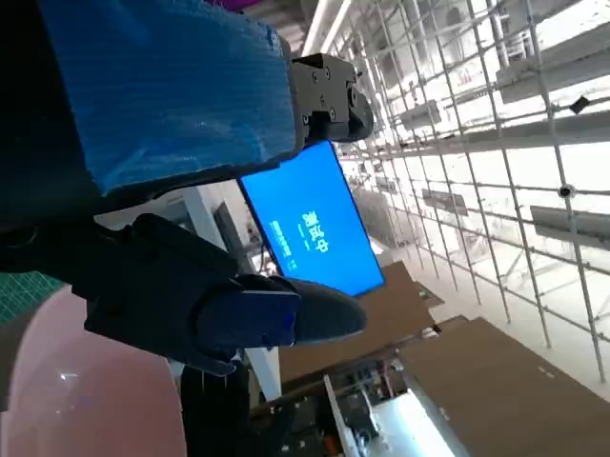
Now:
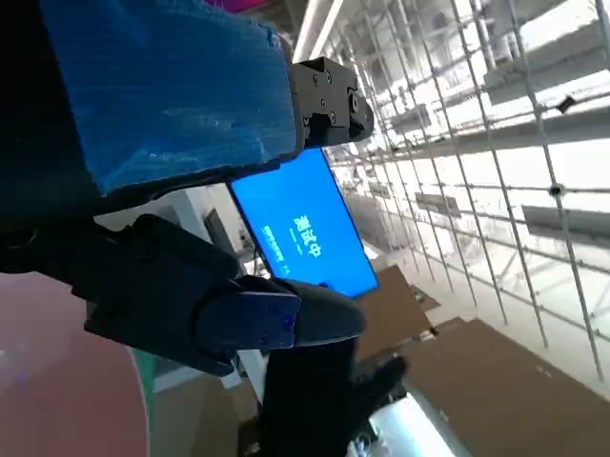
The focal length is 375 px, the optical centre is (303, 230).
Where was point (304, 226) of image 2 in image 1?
[312, 221]
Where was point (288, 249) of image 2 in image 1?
[295, 245]
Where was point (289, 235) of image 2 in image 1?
[297, 231]
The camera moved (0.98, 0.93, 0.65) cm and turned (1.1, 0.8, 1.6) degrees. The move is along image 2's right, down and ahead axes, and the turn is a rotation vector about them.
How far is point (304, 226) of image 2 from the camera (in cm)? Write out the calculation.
Match in image 1: (312, 221)
Lens distortion: small
Without the rotation = (312, 221) rotated by (-1.1, -0.8, -1.6) degrees = (307, 228)
Parallax in x = 307 − 304 = 3 px, too small to triangulate
Estimated depth ≈ 134.6 cm
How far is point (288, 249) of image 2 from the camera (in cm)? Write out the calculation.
Match in image 1: (295, 245)
Lens distortion: small
Without the rotation = (295, 245) rotated by (-1.1, -0.8, -1.6) degrees = (290, 253)
Parallax in y = 253 − 249 = 4 px, too small to triangulate
Estimated depth ≈ 134.4 cm
